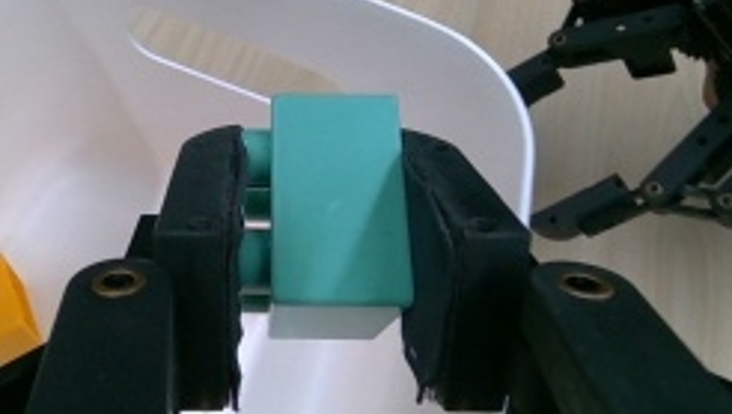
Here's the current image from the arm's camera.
The z-distance from the camera to point (620,93) is 40.3 cm.
The z-distance from the camera to point (138,111) is 26.0 cm.
For point (441,31) versus point (218,201), closer to the camera is point (218,201).
The distance of point (275,385) from point (52,284) is about 10.4 cm.
From the camera, point (275,385) is more distant than point (465,266) by 19.4 cm.
The photo places point (52,284) at a depth of 26.3 cm.
